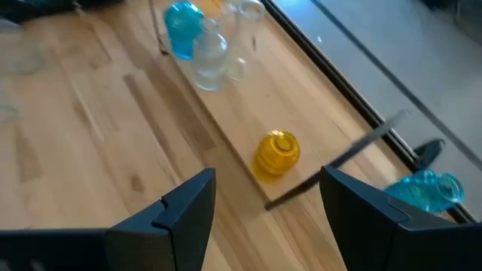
### Cutting the photo along a vertical line between the yellow vase at (276, 156) and the blue vase at (431, 191), which half, left or right, would the blue vase at (431, 191) end up in?
Options: left | right
right

### If the yellow vase at (276, 156) shifted slightly right in the frame, would the horizontal distance between the yellow vase at (276, 156) and the blue vase at (431, 191) shrink?
Options: yes | no
yes

